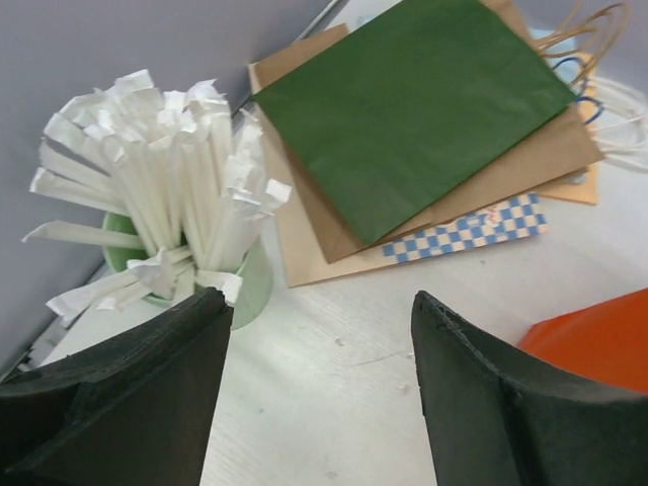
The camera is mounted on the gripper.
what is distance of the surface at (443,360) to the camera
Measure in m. About 0.10 meters from the camera.
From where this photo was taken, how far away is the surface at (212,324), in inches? The camera is 5 inches from the surface at (212,324).
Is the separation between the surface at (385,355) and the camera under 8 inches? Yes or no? No
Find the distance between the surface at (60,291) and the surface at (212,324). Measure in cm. I get 41 centimeters.
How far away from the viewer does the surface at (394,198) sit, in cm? Roughly 43 centimeters.
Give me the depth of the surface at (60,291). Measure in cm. Roughly 46 centimeters from the viewpoint.
